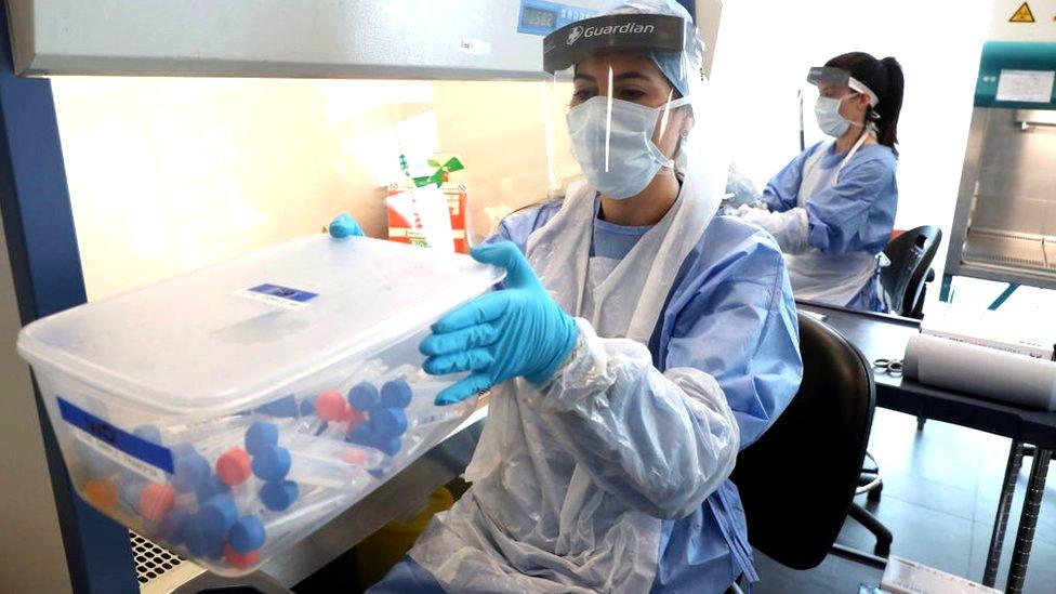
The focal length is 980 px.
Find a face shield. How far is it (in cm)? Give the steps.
Pixel: (625, 100)
Opposite edges: (615, 15), (641, 190)
Span in the image = sqrt((641 - 615)^2 + (190 - 15)^2) = 177 px
Real span: about 24.3 cm
Distance from the camera = focal length * real span / span in the image = 980 * 24.3 / 177 = 134.5 cm
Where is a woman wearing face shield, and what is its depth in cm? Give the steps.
Pixel: (841, 186)
Opposite edges: (819, 301), (865, 54)
Span in the image = sqrt((865 - 819)^2 + (301 - 54)^2) = 251 px
Real span: about 77.2 cm
Distance from the camera = focal length * real span / span in the image = 980 * 77.2 / 251 = 301.4 cm
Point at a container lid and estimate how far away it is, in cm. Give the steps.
Pixel: (252, 322)
Opposite edges: (35, 365), (502, 271)
Span in the image = sqrt((502 - 35)^2 + (365 - 271)^2) = 476 px
Real span: about 42.1 cm
Distance from the camera = focal length * real span / span in the image = 980 * 42.1 / 476 = 86.7 cm
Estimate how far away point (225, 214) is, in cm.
159.2
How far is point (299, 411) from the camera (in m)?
0.826
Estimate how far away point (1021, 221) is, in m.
3.736
